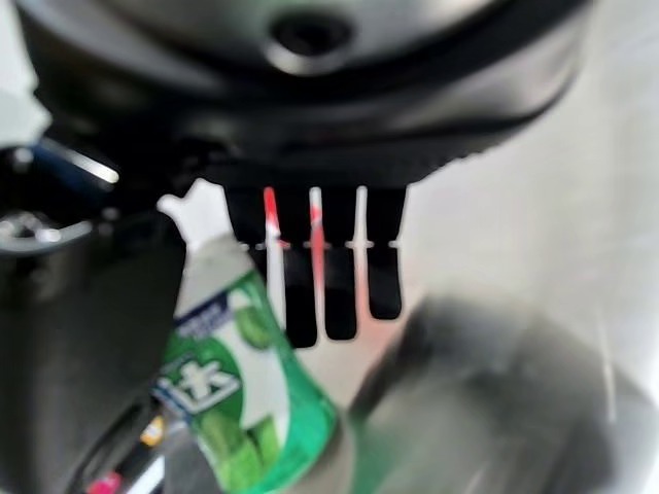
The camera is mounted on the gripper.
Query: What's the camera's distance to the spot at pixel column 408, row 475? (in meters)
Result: 0.116 meters.
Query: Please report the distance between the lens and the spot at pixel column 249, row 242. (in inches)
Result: 4.0 inches.
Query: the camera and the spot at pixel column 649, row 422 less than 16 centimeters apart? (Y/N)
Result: Y.
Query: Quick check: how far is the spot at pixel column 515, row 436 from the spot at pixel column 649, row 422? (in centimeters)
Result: 3.1 centimeters.
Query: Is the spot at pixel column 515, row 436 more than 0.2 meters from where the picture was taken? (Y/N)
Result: N.
